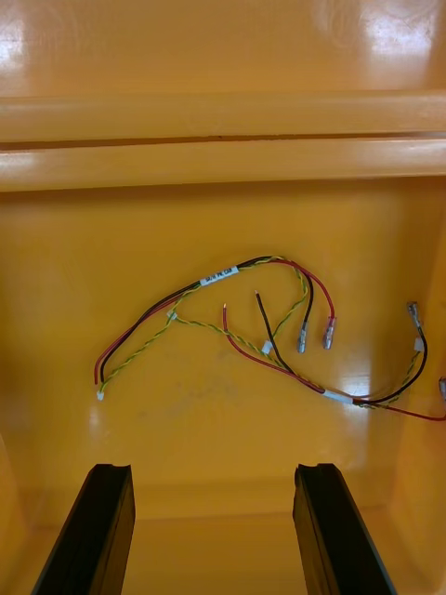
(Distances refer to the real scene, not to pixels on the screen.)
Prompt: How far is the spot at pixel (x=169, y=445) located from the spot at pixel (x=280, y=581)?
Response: 0.125 metres

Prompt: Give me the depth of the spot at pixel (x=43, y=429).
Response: 0.261 metres

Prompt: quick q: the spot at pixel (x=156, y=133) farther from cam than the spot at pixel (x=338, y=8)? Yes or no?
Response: no

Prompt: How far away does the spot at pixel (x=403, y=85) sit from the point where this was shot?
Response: 0.195 metres

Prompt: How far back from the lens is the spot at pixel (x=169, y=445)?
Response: 0.271 metres

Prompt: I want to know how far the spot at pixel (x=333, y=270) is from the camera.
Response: 0.227 metres

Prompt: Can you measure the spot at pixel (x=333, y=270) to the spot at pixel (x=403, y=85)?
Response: 0.106 metres

